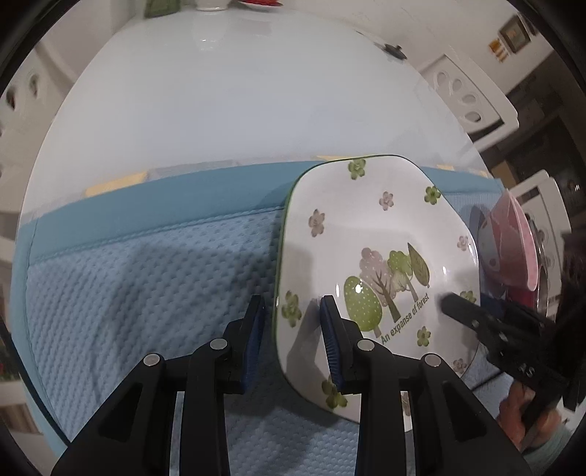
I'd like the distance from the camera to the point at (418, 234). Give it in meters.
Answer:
0.163m
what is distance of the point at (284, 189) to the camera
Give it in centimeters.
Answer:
14.5cm
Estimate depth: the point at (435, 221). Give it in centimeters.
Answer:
16.0cm
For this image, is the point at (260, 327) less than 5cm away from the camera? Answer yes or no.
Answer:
no
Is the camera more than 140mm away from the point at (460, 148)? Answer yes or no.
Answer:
yes
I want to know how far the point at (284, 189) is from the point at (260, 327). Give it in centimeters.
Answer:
8.9cm
